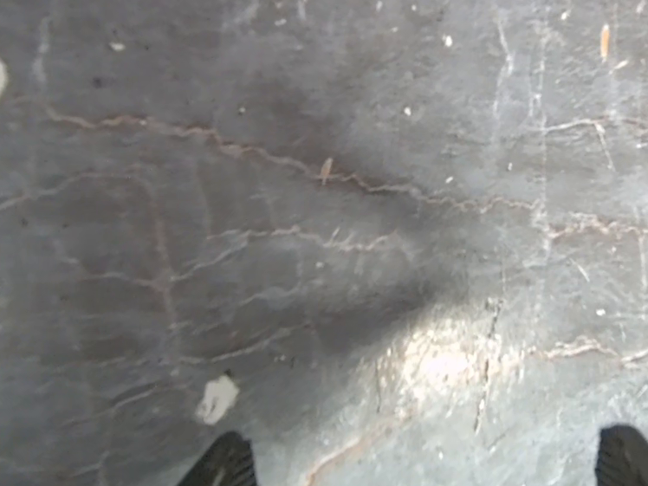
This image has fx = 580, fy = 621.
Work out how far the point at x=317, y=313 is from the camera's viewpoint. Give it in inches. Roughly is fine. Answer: around 4 inches
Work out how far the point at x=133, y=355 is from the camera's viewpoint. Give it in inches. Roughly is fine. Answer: around 4 inches
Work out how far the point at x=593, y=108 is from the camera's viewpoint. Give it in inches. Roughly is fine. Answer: around 5 inches
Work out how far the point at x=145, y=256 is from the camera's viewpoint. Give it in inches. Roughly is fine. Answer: around 4 inches
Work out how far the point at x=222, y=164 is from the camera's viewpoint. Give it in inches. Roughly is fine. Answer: around 4 inches
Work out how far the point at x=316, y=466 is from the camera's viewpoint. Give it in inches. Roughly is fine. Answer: around 5 inches
